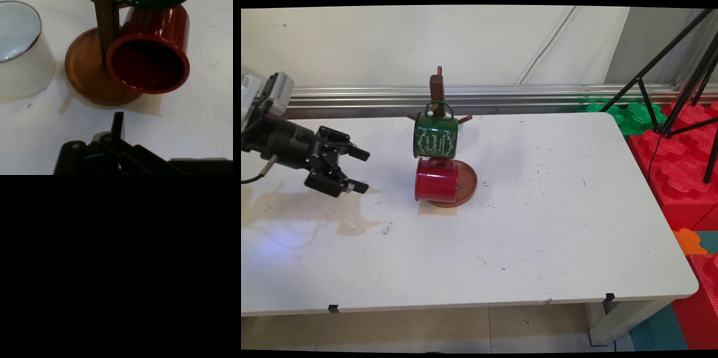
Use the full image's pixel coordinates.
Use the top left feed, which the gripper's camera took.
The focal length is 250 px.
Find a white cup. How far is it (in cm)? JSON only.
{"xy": [21, 50], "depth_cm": 31.8}
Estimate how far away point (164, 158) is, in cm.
34.0
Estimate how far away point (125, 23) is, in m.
0.298
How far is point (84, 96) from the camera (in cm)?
38.5
